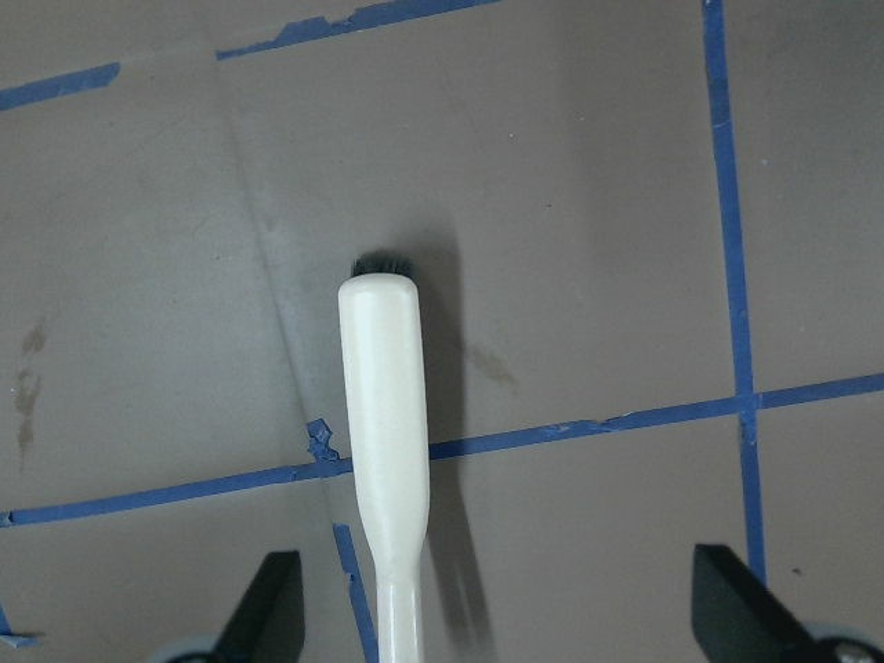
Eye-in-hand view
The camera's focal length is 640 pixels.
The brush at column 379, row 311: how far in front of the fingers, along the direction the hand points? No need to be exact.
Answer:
approx. 144 mm
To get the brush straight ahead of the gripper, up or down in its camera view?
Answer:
up
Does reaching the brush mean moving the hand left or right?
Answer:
left
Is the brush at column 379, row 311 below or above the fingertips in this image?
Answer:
above
